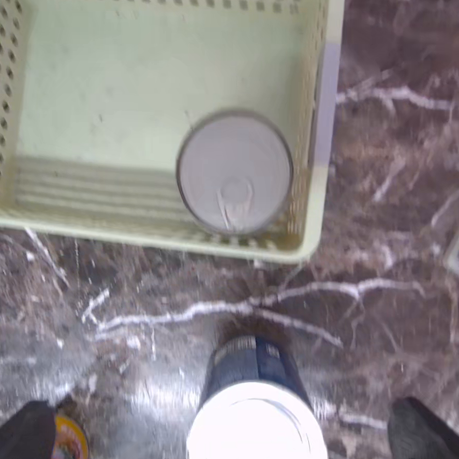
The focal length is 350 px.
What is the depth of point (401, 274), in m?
0.32
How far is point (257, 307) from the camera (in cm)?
32.4
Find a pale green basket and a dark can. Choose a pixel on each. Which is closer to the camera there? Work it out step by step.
Pale green basket: at (139, 29), depth: about 33.8 cm
Dark can: at (257, 451), depth: about 21.5 cm
Compare the depths: 21.5 < 33.8
Closer: dark can
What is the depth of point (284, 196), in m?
0.22
